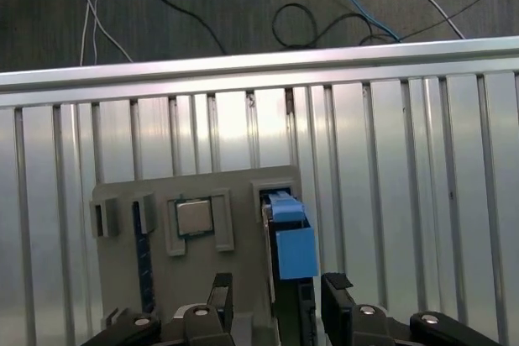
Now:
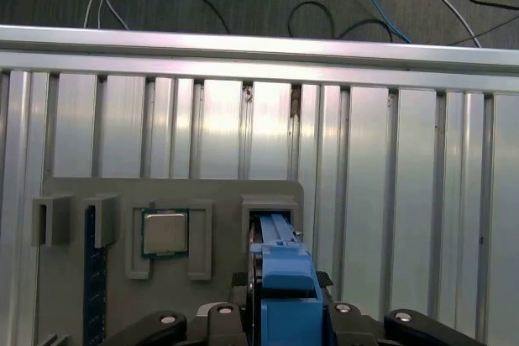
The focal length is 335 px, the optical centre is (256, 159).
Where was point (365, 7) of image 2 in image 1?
[343, 3]
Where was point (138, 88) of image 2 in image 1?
[163, 106]
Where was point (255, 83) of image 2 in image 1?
[256, 91]
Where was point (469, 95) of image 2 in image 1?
[427, 80]
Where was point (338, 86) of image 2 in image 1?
[321, 86]
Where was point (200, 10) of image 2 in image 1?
[188, 24]
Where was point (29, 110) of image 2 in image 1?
[79, 134]
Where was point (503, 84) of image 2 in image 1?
[453, 68]
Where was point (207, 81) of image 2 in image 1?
[217, 94]
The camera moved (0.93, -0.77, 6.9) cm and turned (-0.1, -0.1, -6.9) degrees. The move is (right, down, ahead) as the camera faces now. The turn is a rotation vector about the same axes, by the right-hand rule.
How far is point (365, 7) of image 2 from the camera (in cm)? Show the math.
Same point in image 1: (343, 3)
Lens distortion: small
With the camera's turn undone = (343, 3) rotated by (0.1, 0.1, 6.9) degrees = (362, 14)
Parallax in y = 14 − 7 = 7 px, too small to triangulate
Depth ≈ 112.8 cm
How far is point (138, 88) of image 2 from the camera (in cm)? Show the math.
Same point in image 1: (163, 106)
Lens distortion: small
With the camera's turn undone = (163, 106) rotated by (0.1, 0.1, 6.9) degrees = (171, 95)
Parallax in x = 171 − 138 = 33 px
Pixels from centre = 171 − 256 = -85 px
Depth = (focal length × move right − pixels from centre × move ahead) / parallax = (335 × 0.93 − (-85) × 6.9) / 33 = (311.55 − (-586.5)) / 33 = 898.05 / 33 = 27.2 cm
